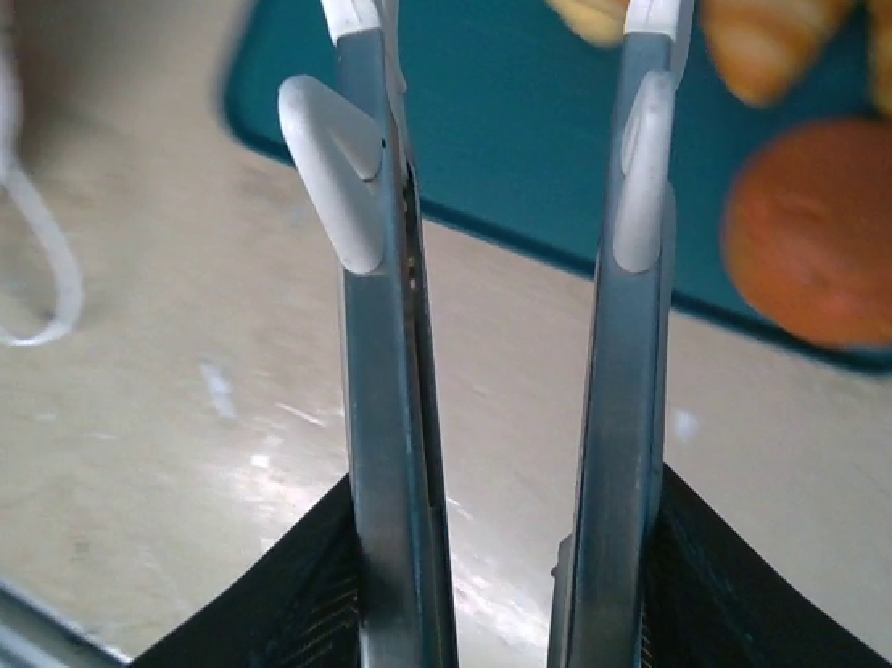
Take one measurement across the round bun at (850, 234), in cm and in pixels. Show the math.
Physical span ≈ 9.3 cm
Edge pixels: (850, 118), (850, 346)
Apparent span = 346 − 118 = 228 px
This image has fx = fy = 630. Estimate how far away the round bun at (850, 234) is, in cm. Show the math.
Distance from the camera = focal length × physical span / apparent span = 630 × 9.3 / 228 = 25.7 cm
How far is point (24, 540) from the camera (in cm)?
35.1
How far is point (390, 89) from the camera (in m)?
0.084
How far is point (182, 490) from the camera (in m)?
0.336
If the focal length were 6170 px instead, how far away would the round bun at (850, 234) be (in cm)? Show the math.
Distance from the camera = focal length × physical span / apparent span = 6170 × 9.3 / 228 = 251.7 cm
